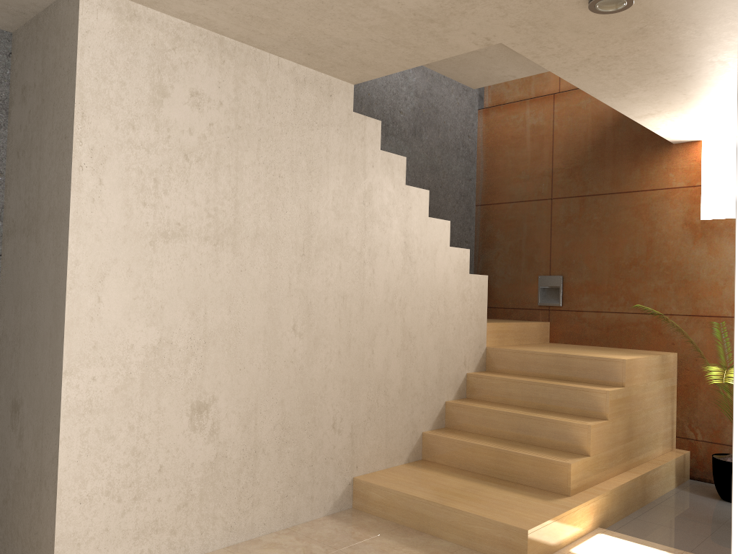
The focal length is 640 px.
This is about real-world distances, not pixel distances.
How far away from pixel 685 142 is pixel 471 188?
1.90 metres

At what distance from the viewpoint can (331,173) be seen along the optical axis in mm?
3653

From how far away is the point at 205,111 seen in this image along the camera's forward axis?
3.05m

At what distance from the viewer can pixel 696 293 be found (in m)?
4.76

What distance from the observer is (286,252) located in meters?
3.41

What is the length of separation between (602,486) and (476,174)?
3.28 m

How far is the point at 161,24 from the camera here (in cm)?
288

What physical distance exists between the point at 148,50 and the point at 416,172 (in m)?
2.99

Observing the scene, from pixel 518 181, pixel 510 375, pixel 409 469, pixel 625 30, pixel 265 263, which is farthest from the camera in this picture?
pixel 518 181

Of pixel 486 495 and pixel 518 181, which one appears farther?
pixel 518 181

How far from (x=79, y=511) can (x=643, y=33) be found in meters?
3.23

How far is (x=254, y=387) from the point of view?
3260 millimetres

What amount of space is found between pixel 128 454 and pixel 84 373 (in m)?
0.42

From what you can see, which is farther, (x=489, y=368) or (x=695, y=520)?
(x=489, y=368)

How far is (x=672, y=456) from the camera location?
14.9ft

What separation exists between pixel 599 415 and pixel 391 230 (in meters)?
1.73

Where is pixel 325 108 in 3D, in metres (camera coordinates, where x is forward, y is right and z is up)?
(3.62, -0.25, 0.95)

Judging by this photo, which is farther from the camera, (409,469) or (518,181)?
(518,181)

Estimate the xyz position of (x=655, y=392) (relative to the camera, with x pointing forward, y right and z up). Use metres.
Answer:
(4.50, 2.02, -0.81)

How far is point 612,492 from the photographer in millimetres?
3718

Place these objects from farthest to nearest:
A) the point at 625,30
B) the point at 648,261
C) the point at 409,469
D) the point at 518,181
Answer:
the point at 518,181
the point at 648,261
the point at 409,469
the point at 625,30

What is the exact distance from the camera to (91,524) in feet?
8.71

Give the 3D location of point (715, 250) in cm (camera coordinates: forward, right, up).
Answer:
(469, 254, 19)
